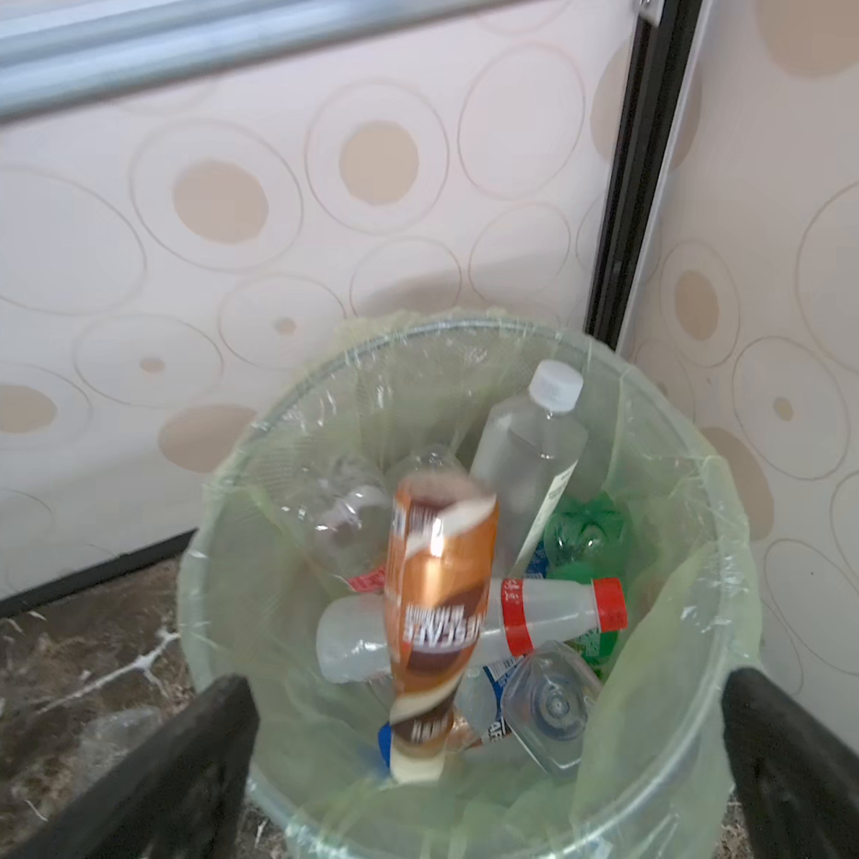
Ranking the objects by how close they appear to the image's bottom edge, closest first, does the brown-labelled bottle at (x=439, y=594) rank above the white-capped bottle at (x=527, y=456)?
Yes
In which direction, left or right, would the bin at (x=727, y=516) travel across the frame if it were brought toward the middle?
Left
Cropping away the lower part of the picture bit by bit, which of the white-capped bottle at (x=527, y=456) or the brown-labelled bottle at (x=439, y=594) is the last to remain?
The white-capped bottle
Which side, left or right, should the arm veer to avoid clipping the bin at (x=727, y=516)?
Left
To get the green bottle at (x=587, y=537) out of the picture by the longest sideways route, do I slide it left or right?
Left
Which answer, right or left, is the mistaken side of the gripper where the green bottle at (x=587, y=537) sits in the camera view?
Left
